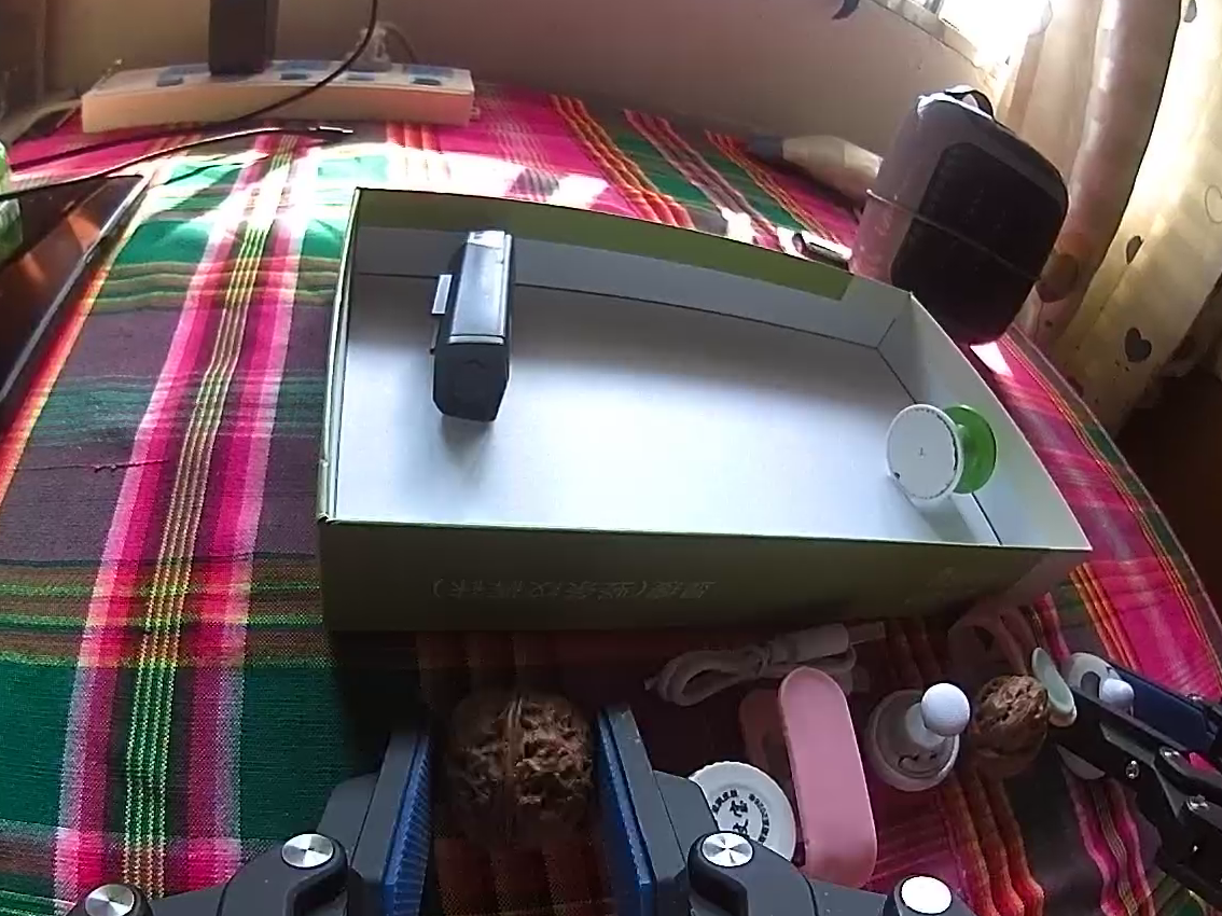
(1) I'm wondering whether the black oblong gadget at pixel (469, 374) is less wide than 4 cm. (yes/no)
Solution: yes
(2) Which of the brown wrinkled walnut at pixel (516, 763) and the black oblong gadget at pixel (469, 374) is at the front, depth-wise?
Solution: brown wrinkled walnut
